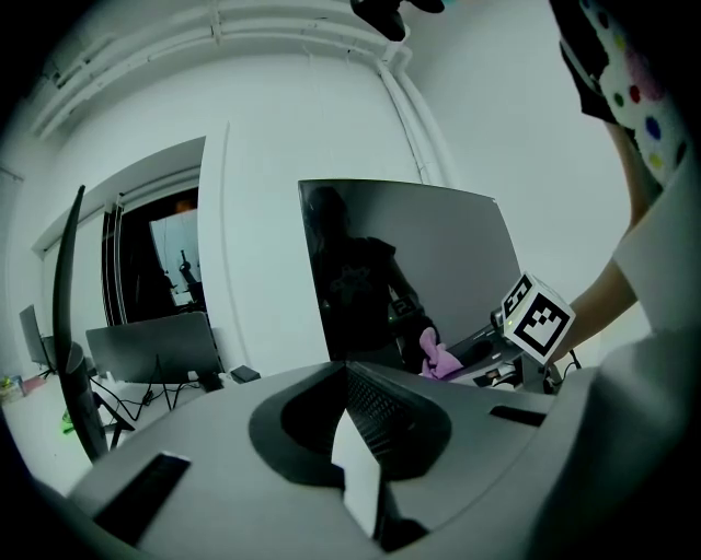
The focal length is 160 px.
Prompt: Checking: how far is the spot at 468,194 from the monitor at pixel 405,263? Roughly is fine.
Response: The distance of the spot at 468,194 from the monitor at pixel 405,263 is about 0.33 m.

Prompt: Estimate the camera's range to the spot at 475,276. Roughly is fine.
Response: The depth of the spot at 475,276 is 0.33 m.

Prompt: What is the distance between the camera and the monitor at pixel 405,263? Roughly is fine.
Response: Along the camera's viewing axis, the monitor at pixel 405,263 is 0.29 m out.

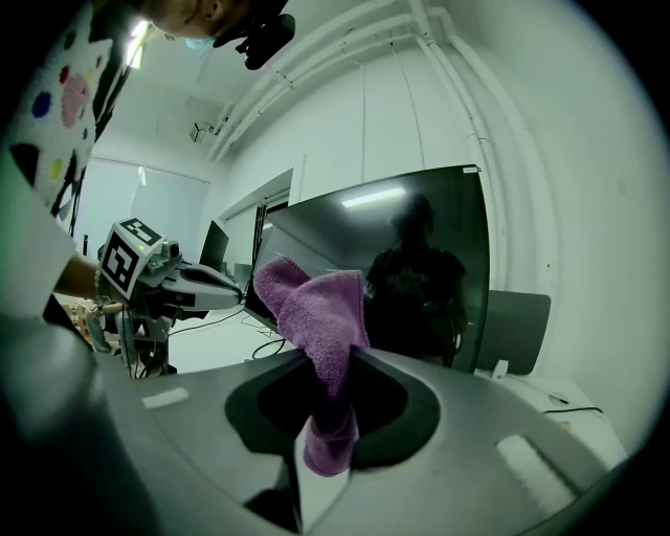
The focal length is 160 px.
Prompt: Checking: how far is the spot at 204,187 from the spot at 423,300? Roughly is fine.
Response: The distance of the spot at 204,187 from the spot at 423,300 is about 3.42 m.

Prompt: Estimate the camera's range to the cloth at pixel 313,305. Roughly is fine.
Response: The depth of the cloth at pixel 313,305 is 0.10 m.

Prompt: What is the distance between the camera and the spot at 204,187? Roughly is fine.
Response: Along the camera's viewing axis, the spot at 204,187 is 2.15 m out.

